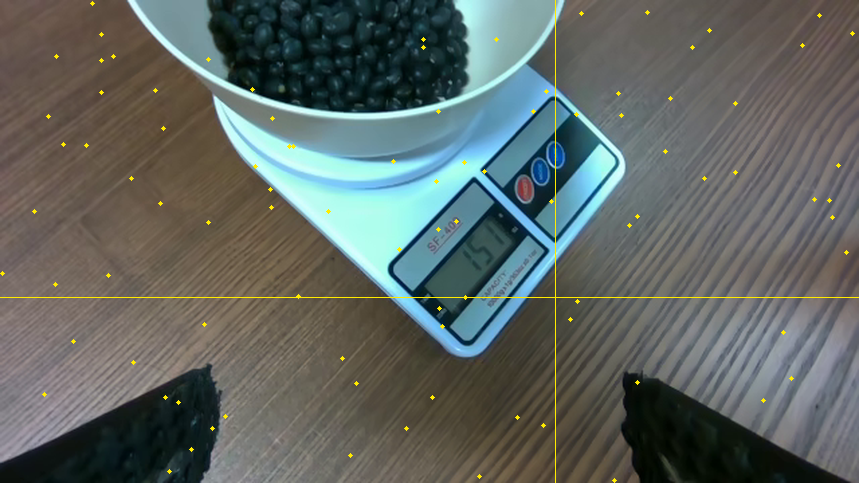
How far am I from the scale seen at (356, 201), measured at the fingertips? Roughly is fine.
Roughly 14 cm.
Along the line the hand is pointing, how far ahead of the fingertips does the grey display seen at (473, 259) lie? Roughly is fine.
Roughly 12 cm.
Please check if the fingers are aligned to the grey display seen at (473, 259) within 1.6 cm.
No.
